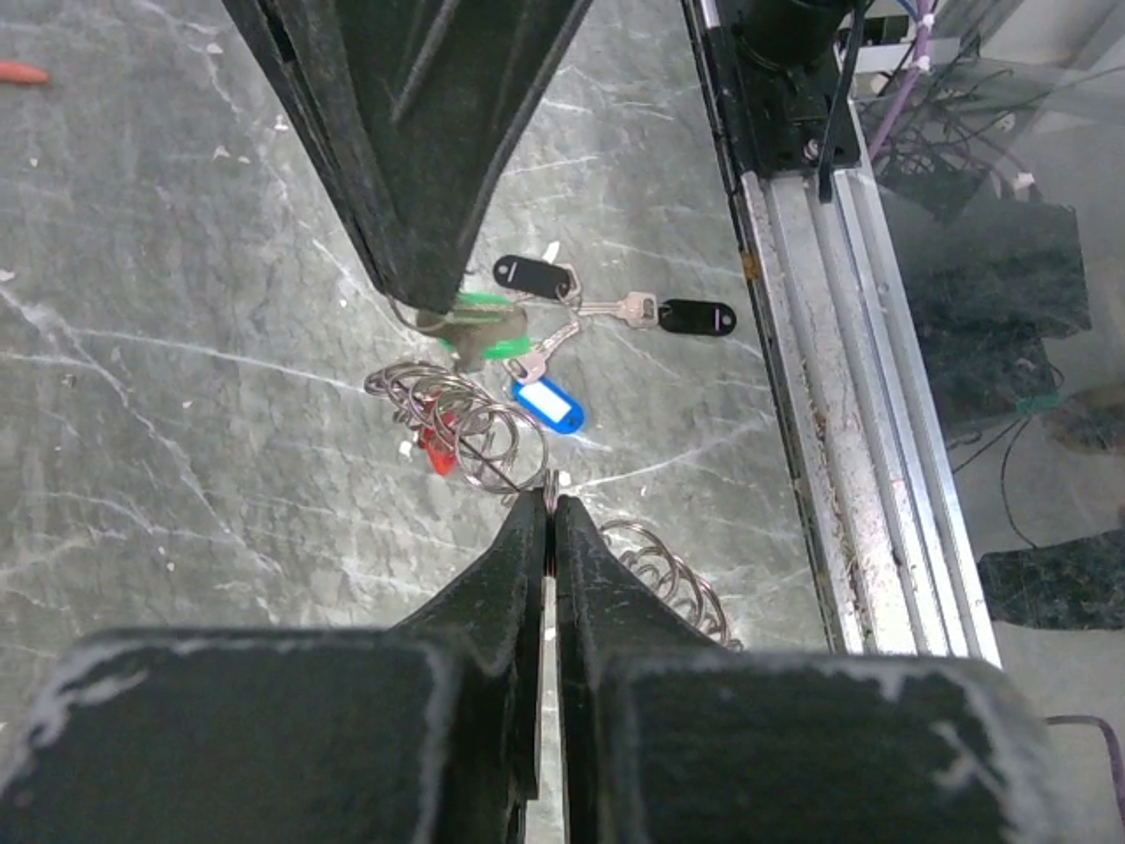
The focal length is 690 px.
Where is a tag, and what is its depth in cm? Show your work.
Location: (681, 315)
Opposite edges: (659, 314), (736, 321)
Apparent size = sqrt((736 - 659)^2 + (321 - 314)^2) = 77 px
True size: about 4.9 cm
Depth = focal length * true size / apparent size = 690 * 4.9 / 77 = 43.9 cm
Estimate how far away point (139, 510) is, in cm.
38.9
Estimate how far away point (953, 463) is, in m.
0.418
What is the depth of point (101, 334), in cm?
40.9
